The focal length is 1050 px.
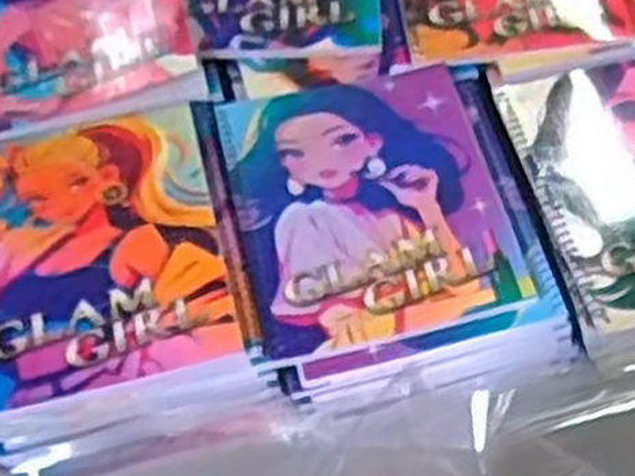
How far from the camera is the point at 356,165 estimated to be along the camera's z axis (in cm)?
63.8

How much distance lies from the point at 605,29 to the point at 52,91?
1.154 ft

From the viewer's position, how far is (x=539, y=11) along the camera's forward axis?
0.70 m

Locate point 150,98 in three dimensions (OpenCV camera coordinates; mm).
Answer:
(-99, -83, 695)

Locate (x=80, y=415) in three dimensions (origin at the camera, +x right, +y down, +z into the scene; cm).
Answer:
(-12.0, 9.4, 56.8)

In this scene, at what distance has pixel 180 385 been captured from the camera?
572 mm

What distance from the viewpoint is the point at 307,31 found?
72.1 cm

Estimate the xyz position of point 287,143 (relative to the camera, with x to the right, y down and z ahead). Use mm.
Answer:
(-15, -55, 656)

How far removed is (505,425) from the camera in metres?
0.58

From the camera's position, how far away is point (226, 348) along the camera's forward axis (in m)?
0.57

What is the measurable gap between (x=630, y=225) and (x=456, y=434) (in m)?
0.15

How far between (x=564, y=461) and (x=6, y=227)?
1.126 feet

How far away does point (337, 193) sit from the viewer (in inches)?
24.54

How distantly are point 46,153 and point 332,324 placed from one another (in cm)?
22.1

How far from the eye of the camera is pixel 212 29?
72.4 cm

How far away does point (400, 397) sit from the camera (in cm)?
56.6
